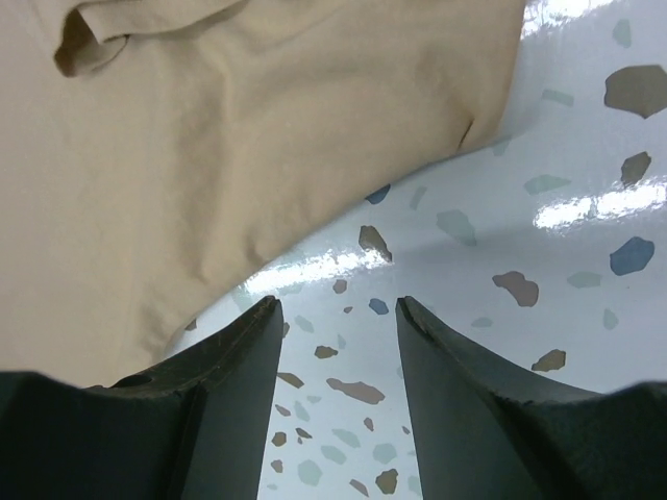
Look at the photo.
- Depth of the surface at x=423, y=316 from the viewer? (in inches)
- About 4.7 inches
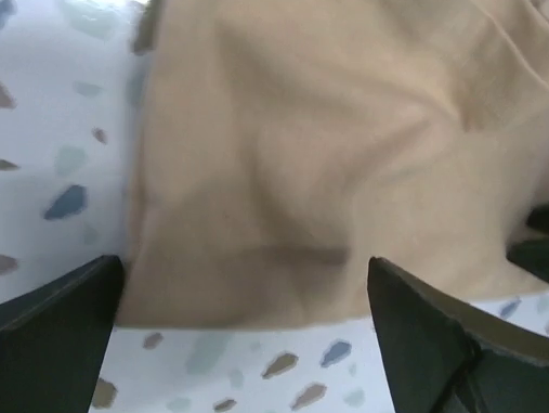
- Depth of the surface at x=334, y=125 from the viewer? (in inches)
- About 6.2 inches
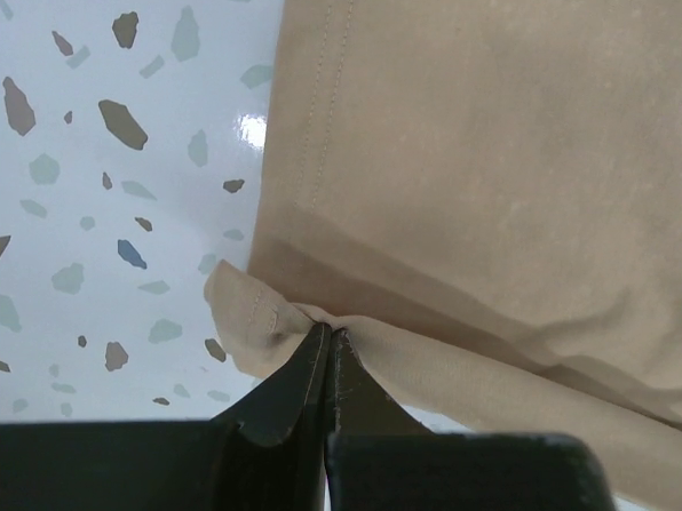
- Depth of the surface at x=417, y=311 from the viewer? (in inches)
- About 7.2 inches
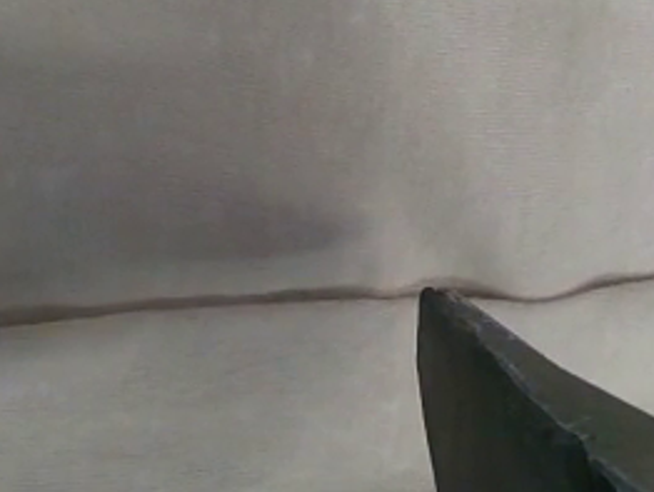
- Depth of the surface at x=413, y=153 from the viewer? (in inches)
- About 6.5 inches
